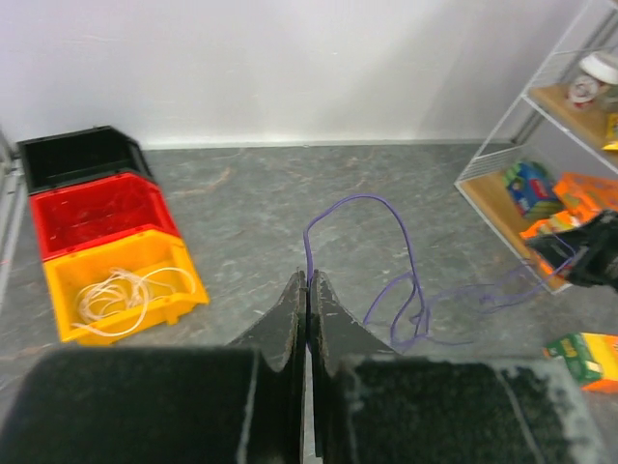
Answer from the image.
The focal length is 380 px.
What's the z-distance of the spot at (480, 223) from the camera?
approx. 79.6 centimeters
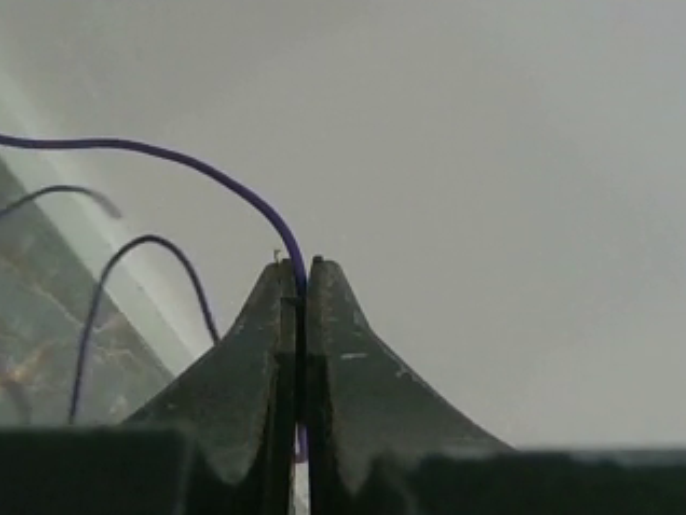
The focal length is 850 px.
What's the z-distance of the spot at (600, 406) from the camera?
approx. 48.8 centimeters
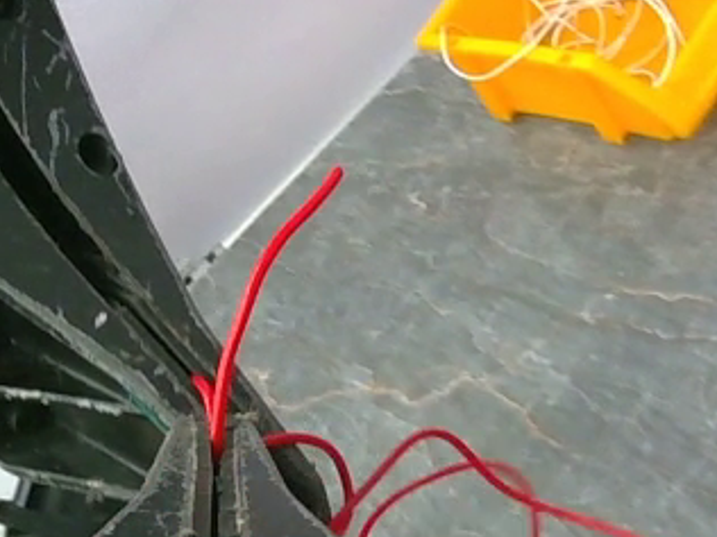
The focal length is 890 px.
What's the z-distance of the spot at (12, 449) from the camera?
approx. 18.3 centimeters
